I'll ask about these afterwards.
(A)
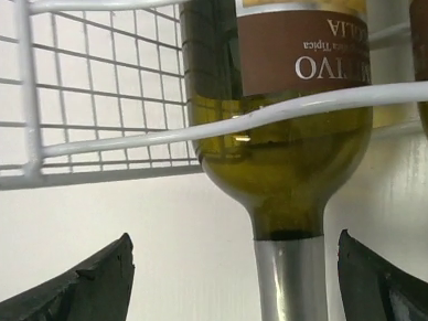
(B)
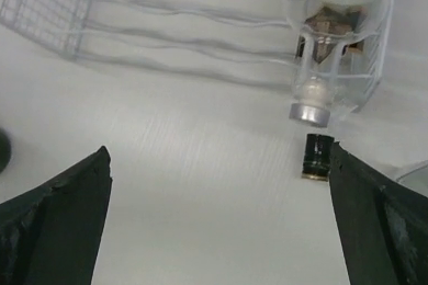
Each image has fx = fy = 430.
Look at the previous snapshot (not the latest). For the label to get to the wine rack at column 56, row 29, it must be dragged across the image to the left.
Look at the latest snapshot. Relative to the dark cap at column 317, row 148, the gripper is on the left.
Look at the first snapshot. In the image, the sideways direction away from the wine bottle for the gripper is left.
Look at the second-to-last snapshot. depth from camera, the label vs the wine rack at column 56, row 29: closer
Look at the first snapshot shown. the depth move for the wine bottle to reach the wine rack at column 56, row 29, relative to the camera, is farther
